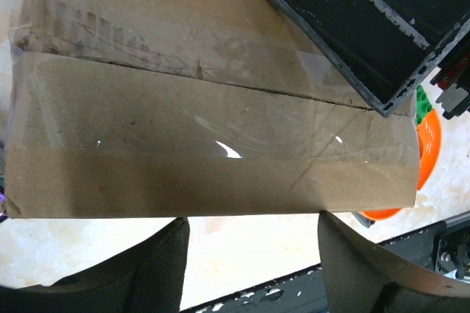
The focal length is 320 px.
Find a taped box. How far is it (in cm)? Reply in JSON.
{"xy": [188, 115], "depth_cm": 11.3}
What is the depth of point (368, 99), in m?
0.111
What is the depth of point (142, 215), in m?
0.111
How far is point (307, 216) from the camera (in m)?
0.329
